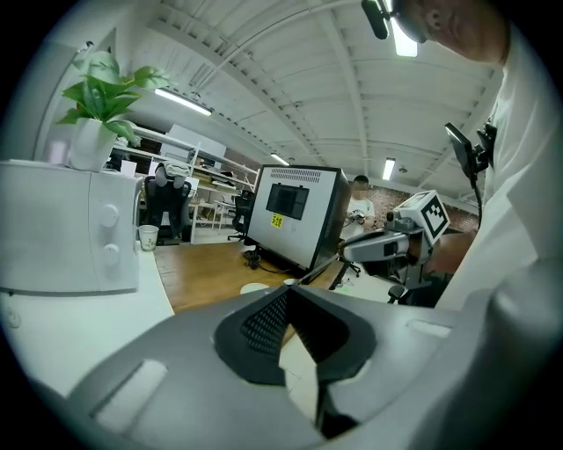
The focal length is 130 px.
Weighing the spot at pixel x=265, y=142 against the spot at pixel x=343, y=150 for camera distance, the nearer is the spot at pixel x=343, y=150.
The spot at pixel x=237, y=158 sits 13 ft from the camera.
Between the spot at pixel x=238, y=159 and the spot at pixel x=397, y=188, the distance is 17 ft.
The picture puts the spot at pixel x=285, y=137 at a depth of 11 ft.
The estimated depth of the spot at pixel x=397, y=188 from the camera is 11 ft.
